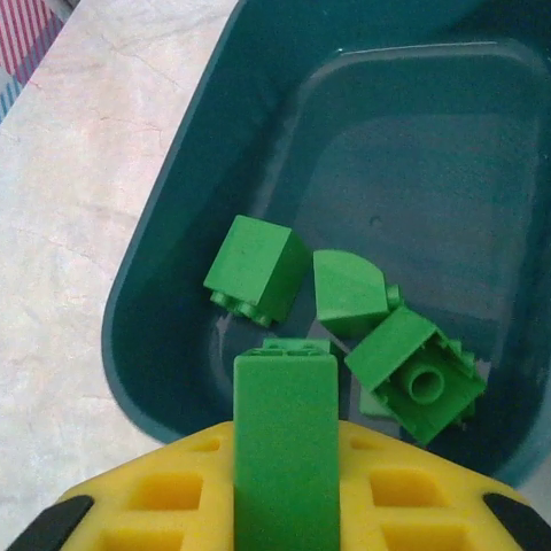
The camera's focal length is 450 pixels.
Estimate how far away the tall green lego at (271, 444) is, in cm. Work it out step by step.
Real span ~ 1.6 cm
Endpoints: (233, 444), (338, 444)
Span in the image = 338 - 233 = 105 px
Depth = focal length * real span / span in the image = 450 * 1.6 / 105 = 6.9 cm
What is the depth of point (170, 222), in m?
0.21
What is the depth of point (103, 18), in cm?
40.7
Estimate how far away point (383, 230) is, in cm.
22.1
